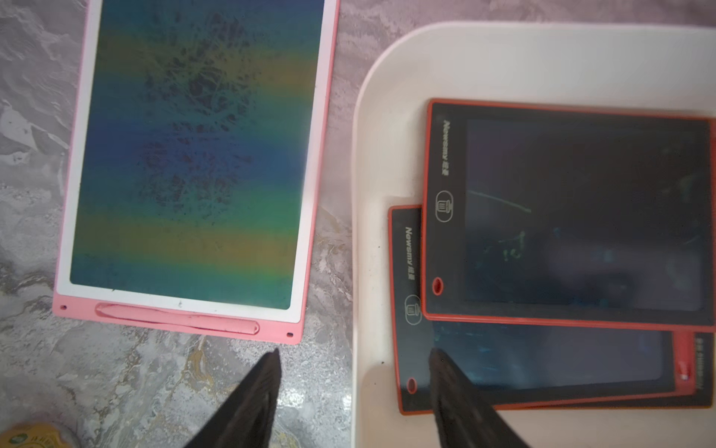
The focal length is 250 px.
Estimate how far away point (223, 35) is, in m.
0.192
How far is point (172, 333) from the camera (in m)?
0.194
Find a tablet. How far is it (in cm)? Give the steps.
Position in the image: (568, 218)
Edges: (566, 325), (575, 109)
Span in the image = sqrt((575 - 566)^2 + (325 - 109)^2) = 216 px
Real span: about 15.0 cm
Depth = focal length * real span / span in the image = 250 * 15.0 / 216 = 17.4 cm
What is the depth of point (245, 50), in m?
0.192
